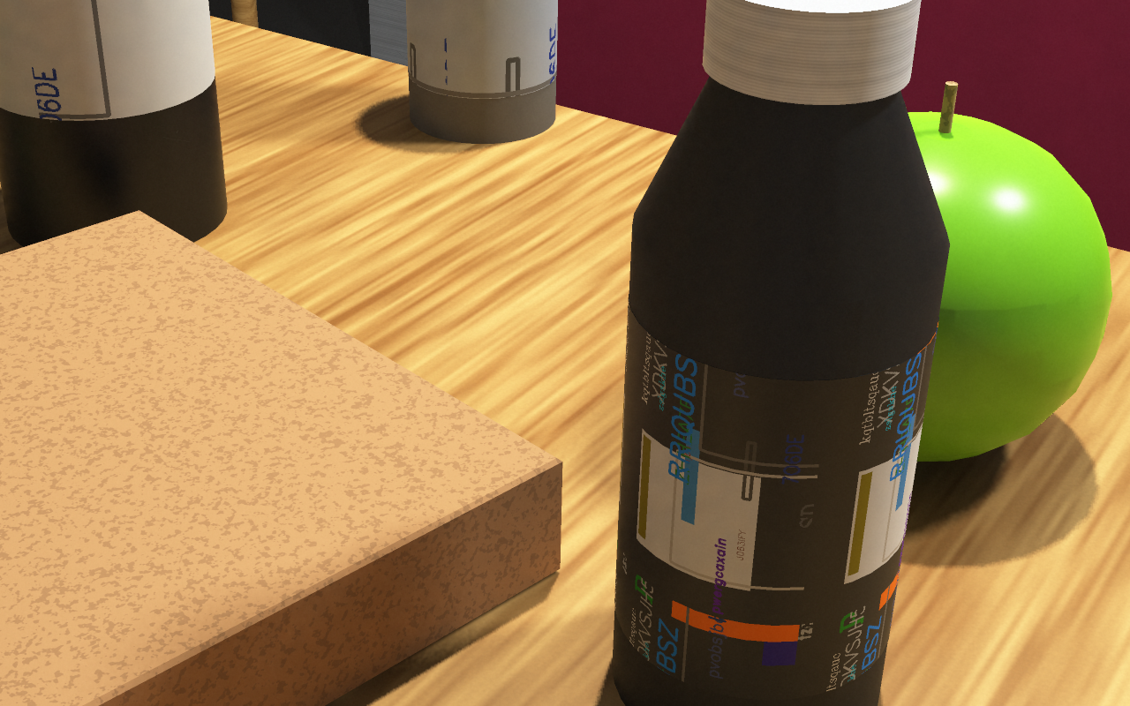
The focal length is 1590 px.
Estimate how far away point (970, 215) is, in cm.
30.7
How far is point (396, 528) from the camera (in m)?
0.278
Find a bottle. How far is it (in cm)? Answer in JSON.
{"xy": [777, 365], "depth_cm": 22.8}
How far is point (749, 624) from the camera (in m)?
0.252
